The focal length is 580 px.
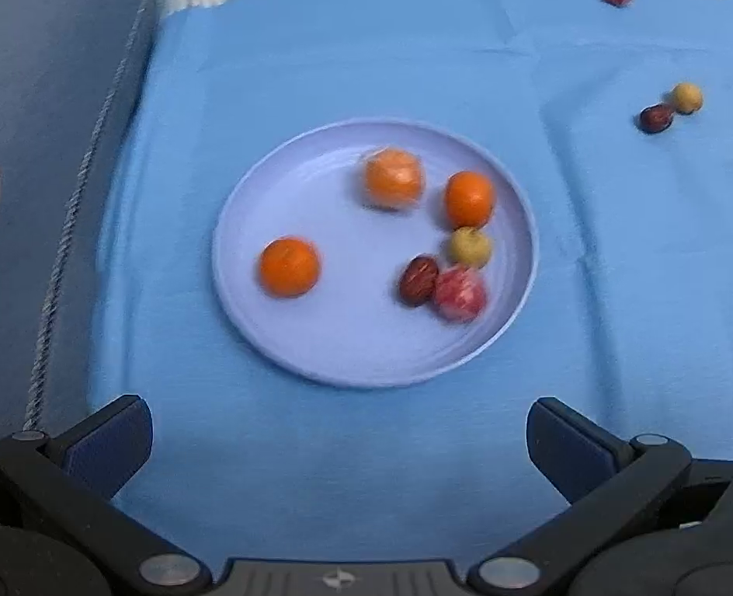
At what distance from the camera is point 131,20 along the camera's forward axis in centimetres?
45.2

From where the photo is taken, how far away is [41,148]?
1.026ft

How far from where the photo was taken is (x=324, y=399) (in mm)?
322

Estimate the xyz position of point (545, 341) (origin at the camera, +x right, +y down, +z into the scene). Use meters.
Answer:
(0.106, 0.026, 0.331)

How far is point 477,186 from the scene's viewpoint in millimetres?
351

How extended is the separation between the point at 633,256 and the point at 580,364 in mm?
89

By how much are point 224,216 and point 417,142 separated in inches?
5.59

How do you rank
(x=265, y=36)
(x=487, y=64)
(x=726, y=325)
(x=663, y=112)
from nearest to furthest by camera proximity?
(x=726, y=325), (x=663, y=112), (x=487, y=64), (x=265, y=36)

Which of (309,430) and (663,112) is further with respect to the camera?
(663,112)

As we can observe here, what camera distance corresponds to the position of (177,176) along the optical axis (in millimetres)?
406

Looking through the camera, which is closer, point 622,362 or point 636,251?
point 622,362

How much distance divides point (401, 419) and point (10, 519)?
0.248 m

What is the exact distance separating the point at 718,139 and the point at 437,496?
36.0 centimetres

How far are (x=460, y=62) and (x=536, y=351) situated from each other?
10.48 inches

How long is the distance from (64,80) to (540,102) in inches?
14.27

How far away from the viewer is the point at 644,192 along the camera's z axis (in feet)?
1.247

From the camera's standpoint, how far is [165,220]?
1.263ft

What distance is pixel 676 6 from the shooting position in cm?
48.7

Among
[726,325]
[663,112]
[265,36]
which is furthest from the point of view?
[265,36]

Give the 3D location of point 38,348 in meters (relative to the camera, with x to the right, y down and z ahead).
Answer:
(-0.183, 0.031, 0.286)

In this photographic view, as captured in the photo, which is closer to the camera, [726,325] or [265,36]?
[726,325]

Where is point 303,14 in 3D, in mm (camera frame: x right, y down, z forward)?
(-59, -272, 507)

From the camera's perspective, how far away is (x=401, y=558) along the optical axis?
28.2 cm
